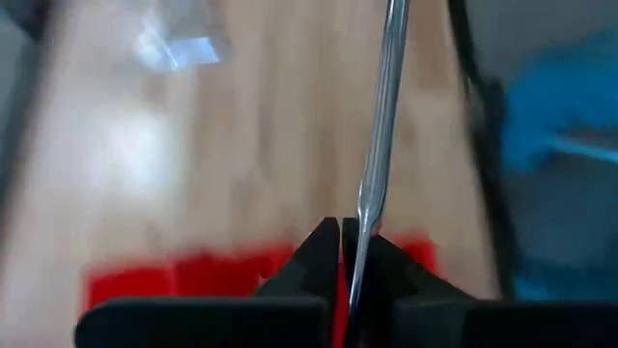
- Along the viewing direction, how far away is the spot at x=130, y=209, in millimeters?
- 436 mm
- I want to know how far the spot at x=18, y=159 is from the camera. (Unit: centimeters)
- 54.6 cm
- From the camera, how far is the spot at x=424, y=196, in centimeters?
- 32.0 cm
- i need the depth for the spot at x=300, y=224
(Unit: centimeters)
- 35.3 cm
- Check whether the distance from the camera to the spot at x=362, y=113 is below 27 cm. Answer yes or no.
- No
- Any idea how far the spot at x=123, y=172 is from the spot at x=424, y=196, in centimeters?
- 41.9 cm
